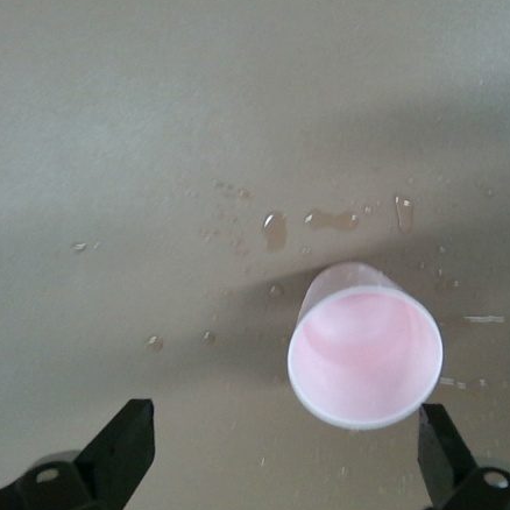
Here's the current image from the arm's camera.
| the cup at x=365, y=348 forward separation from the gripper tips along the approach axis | 12.9 cm |
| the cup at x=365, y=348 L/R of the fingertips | right |
